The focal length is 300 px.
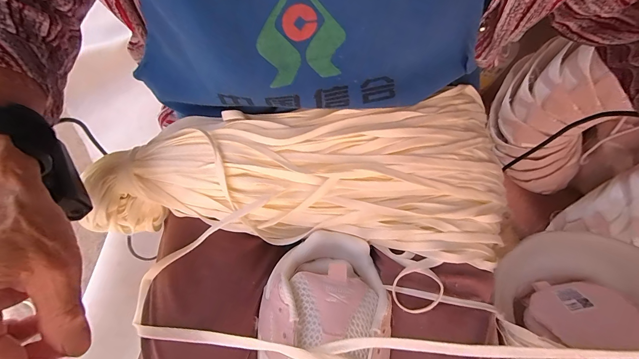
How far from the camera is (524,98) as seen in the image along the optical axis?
1.851ft

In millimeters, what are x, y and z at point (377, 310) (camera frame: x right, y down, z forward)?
(45, 102, 230)

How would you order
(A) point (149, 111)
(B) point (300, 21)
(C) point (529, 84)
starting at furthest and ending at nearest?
(A) point (149, 111) → (C) point (529, 84) → (B) point (300, 21)

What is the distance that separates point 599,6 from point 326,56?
0.226 m

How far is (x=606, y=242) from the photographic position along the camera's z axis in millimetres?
283

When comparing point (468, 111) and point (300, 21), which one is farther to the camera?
point (468, 111)

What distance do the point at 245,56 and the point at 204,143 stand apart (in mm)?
91

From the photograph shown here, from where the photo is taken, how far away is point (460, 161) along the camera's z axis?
0.271m

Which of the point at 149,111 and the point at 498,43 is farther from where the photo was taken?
the point at 149,111

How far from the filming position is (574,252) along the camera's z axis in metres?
0.298

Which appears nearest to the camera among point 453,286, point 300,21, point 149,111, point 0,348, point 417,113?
point 0,348

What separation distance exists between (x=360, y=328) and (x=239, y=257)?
12.0cm

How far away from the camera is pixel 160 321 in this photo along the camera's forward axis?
240 millimetres

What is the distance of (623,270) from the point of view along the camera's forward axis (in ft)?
0.922

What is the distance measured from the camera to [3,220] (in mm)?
158

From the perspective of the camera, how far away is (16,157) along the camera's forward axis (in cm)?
17.5

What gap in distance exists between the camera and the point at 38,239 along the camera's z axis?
0.166 meters

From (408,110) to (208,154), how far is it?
0.185 metres

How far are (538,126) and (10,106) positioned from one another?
27.62 inches

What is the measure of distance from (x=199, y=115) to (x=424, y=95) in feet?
0.700

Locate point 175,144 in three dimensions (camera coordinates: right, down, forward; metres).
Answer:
(-0.130, -0.032, 0.267)

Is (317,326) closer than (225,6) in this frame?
No

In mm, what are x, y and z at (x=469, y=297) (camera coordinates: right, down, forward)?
(126, 99, 247)
